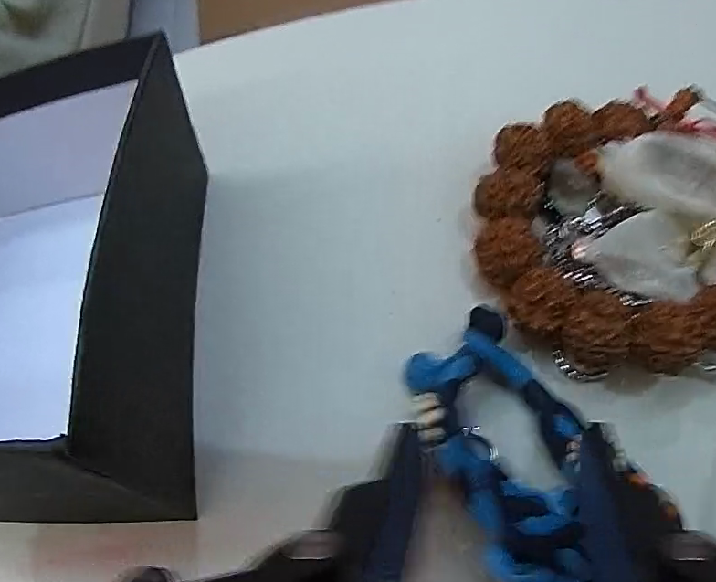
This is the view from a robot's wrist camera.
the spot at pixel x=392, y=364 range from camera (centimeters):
14.7
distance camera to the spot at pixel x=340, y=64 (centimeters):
21.5
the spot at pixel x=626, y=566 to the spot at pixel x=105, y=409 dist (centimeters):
9.1
